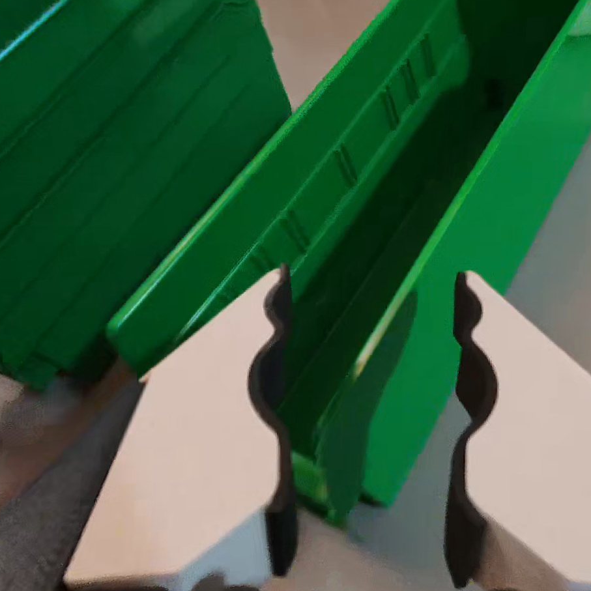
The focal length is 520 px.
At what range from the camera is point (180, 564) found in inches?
2.56

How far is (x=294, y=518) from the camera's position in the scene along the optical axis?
76mm

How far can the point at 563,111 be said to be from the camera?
0.777ft

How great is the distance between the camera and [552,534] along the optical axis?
61 mm

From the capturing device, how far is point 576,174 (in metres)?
0.284

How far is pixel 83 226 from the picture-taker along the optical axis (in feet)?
1.030

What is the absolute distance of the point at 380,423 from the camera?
0.593 feet

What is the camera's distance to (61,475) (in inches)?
3.15

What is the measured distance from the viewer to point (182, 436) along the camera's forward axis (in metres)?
0.084
